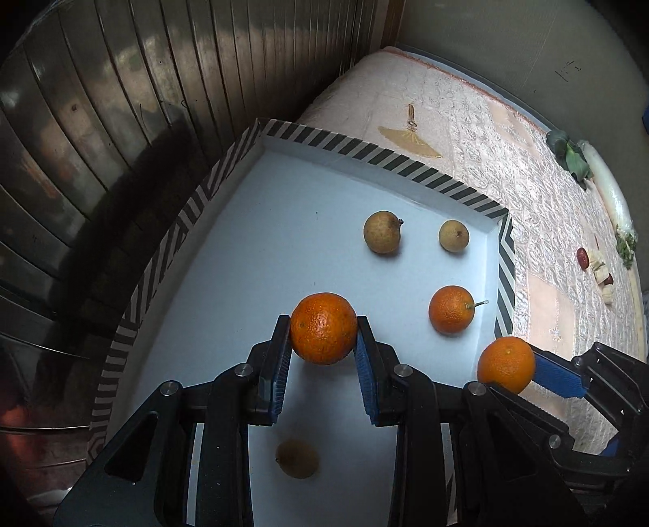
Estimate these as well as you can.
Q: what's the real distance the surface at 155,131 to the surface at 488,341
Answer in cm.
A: 27.3 centimetres.
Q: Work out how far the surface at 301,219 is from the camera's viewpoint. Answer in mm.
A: 180 millimetres.
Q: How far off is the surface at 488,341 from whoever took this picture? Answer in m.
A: 0.140 metres.
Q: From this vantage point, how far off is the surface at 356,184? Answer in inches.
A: 7.7 inches.
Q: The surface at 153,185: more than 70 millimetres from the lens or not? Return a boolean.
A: True
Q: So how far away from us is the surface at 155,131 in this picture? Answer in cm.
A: 12.5 centimetres.
